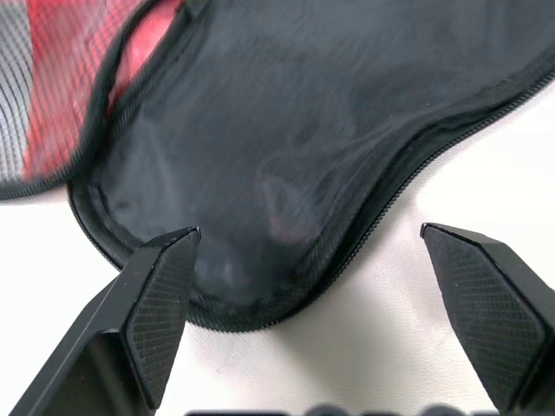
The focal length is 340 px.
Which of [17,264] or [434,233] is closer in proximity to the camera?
[434,233]

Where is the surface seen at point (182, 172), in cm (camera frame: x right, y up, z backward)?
(-3.7, 1.4, -14.0)

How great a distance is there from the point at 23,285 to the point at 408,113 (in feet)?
0.569

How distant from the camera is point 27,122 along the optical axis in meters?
0.157

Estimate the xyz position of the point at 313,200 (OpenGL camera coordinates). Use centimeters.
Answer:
(1.5, 0.3, -13.1)

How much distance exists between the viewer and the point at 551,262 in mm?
118

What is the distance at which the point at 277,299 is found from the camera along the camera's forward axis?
119 millimetres

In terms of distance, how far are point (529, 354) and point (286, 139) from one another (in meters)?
0.106

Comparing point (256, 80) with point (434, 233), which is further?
point (256, 80)

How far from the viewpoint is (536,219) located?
123 mm

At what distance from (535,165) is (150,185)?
151mm

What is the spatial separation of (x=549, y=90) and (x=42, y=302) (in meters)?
0.224

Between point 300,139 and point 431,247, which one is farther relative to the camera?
point 300,139

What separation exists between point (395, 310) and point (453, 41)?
11.8cm

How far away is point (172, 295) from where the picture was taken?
7.9 cm

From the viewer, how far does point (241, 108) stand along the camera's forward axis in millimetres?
150

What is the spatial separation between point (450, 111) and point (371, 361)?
100mm

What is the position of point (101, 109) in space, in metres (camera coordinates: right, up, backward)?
(-0.071, 0.041, -0.140)

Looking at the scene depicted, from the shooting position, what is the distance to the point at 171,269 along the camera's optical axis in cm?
8.0

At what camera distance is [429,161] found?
12.9cm

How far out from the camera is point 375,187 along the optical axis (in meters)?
0.127
